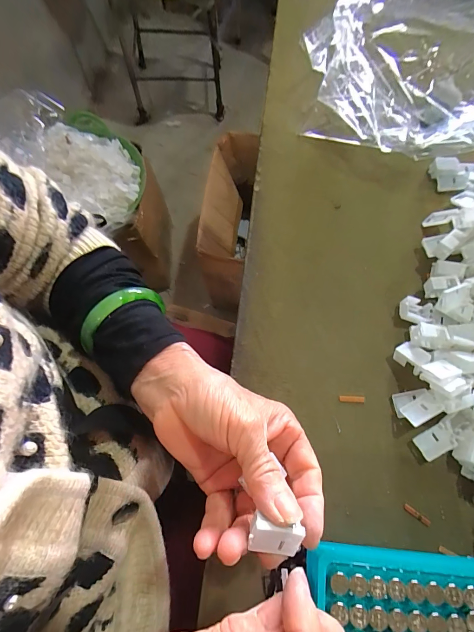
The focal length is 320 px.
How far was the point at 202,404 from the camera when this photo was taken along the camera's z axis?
0.184 meters

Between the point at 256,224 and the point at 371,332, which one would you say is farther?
the point at 256,224

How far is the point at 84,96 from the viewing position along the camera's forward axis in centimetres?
134.0

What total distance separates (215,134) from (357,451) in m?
1.390

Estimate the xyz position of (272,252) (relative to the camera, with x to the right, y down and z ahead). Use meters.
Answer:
(0.036, -0.061, 0.323)

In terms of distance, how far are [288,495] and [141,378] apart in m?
0.124

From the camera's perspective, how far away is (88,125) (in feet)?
3.183

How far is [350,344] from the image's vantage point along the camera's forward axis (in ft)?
0.918

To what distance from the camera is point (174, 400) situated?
19.8cm

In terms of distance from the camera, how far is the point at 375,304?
29.5 cm

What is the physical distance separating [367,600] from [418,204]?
357 mm

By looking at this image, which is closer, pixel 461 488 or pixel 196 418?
pixel 196 418

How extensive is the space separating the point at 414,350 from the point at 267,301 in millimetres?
135

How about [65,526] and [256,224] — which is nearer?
[65,526]

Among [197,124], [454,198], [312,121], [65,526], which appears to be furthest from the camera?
[197,124]

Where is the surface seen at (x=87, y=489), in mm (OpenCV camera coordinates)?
(-89, 105, 182)

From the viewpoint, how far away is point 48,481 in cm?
16.0

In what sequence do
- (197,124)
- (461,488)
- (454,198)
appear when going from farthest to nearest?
1. (197,124)
2. (454,198)
3. (461,488)

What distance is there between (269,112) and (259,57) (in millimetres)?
1465

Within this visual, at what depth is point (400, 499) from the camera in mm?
227

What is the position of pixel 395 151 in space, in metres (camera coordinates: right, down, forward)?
(0.170, -0.172, 0.349)

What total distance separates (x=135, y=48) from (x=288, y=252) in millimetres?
1720

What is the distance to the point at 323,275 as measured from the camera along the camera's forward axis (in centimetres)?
30.5
